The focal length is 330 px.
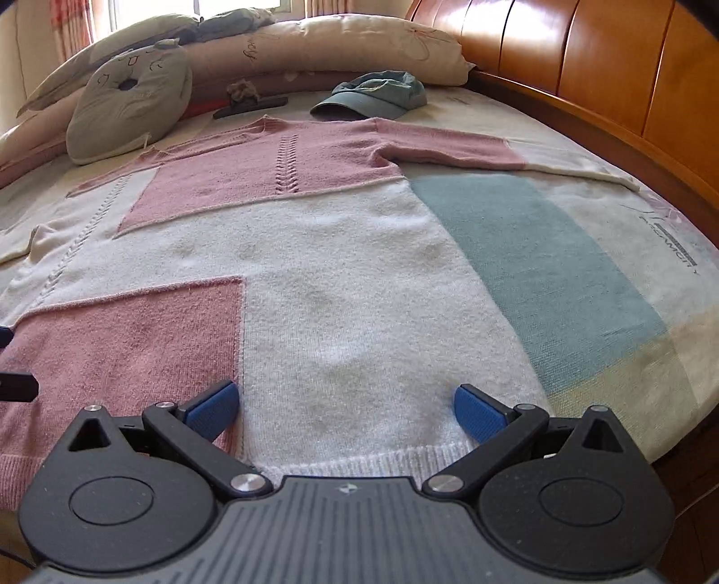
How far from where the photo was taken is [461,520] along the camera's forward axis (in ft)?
0.153

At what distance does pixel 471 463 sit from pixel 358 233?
19.3 cm

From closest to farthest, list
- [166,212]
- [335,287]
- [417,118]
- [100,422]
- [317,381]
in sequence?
[100,422], [317,381], [335,287], [166,212], [417,118]

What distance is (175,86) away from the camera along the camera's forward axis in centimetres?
50.7

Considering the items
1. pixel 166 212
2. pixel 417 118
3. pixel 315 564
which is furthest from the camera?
pixel 417 118

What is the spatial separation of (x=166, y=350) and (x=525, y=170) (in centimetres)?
40.2

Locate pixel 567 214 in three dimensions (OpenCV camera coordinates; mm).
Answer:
(210, -91, 264)

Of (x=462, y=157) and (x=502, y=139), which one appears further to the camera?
(x=502, y=139)

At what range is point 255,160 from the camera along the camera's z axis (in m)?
0.348

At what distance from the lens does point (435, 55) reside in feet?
2.207

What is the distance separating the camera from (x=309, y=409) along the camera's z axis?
5.62 inches

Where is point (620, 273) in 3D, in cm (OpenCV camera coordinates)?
(21.9, -2.9, 20.4)

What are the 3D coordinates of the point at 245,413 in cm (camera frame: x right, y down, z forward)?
(-4.6, 4.6, 14.1)

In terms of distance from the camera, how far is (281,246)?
0.748 feet

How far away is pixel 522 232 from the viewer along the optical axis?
9.51 inches

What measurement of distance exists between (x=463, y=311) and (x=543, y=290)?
0.068 m

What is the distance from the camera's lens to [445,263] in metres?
0.204

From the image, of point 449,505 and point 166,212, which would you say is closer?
point 449,505

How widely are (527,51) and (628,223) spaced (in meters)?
0.647

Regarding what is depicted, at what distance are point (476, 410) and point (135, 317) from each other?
0.197m

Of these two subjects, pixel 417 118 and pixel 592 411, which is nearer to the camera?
pixel 592 411

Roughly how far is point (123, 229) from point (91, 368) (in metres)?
0.168

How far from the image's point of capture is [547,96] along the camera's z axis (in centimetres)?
54.1
